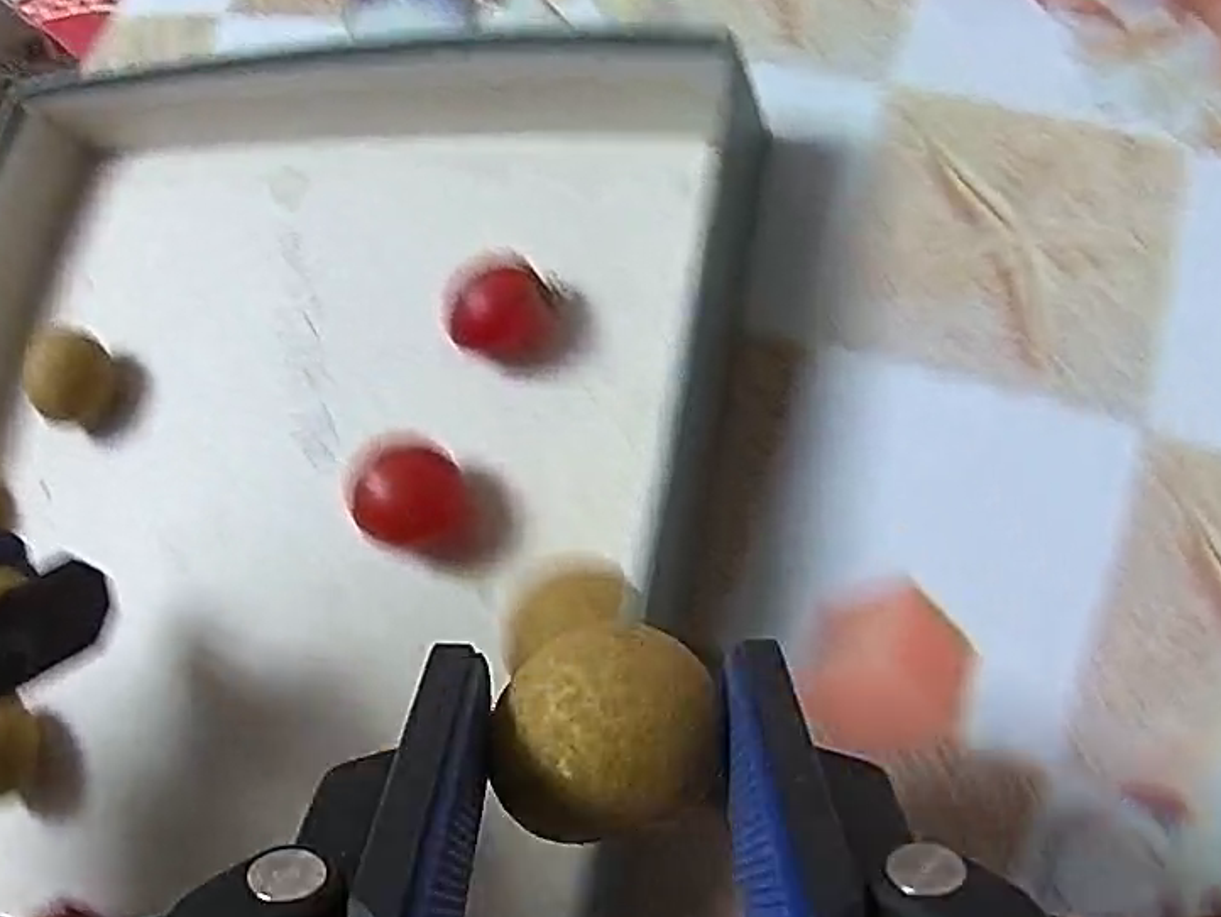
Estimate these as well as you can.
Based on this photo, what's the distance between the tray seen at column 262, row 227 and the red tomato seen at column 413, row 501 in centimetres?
9.8 cm
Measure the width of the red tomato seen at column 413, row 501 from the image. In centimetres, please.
2.3 cm
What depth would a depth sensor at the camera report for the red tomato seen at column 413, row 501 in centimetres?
19.1 cm
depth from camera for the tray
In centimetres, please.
24.8 cm
